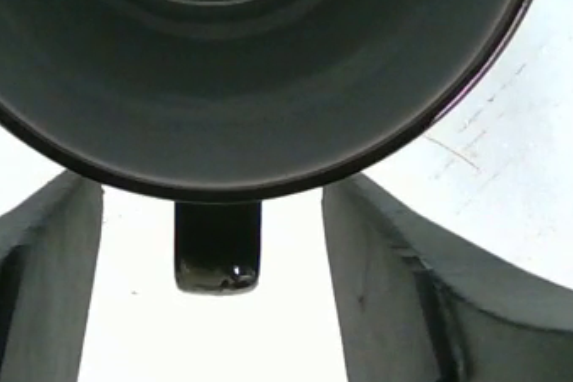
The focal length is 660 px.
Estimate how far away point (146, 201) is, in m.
0.201
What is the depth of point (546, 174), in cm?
20.0
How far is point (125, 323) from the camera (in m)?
0.221
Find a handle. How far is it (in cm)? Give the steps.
Pixel: (218, 237)
Endpoints: (174, 248), (259, 248)
Span in pixels = 259 - 174 = 85 px
Real span ≈ 1.7 cm
Depth = focal length * real span / span in pixels = 660 * 1.7 / 85 = 13.2 cm
